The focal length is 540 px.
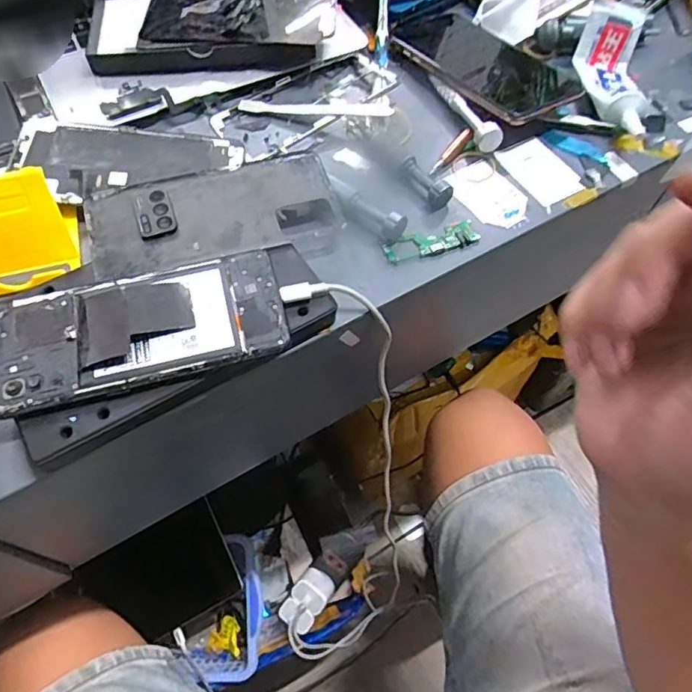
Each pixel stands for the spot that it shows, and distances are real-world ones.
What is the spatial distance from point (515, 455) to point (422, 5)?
1.375 ft

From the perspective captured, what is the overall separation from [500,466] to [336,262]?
9.83 inches

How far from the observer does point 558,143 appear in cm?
41.1

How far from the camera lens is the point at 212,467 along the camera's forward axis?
0.695 meters

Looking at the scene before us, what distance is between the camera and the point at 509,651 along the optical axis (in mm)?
427

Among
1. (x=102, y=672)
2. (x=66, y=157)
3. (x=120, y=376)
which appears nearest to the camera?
(x=120, y=376)

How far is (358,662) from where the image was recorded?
861 mm

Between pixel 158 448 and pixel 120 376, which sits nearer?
pixel 120 376

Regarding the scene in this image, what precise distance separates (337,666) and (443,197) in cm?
78.1

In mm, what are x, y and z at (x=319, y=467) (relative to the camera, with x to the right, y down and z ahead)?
(-41, 188, 838)

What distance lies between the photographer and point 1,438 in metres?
0.291

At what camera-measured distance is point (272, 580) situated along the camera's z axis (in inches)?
29.41

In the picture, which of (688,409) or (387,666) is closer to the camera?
(688,409)

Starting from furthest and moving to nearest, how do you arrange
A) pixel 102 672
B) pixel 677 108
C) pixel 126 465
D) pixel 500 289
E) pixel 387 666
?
pixel 387 666, pixel 500 289, pixel 126 465, pixel 677 108, pixel 102 672

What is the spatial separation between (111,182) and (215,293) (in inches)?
5.15

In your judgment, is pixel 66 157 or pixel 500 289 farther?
pixel 500 289

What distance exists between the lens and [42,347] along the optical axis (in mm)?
289

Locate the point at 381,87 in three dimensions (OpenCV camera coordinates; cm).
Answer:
(2.8, -20.2, 42.6)

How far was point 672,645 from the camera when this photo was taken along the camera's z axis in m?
0.294

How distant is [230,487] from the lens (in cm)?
93.7

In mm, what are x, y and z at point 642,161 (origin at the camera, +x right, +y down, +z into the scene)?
(220, -137, 408)

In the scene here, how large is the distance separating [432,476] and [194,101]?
0.391 meters

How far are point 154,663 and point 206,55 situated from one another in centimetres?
49.6
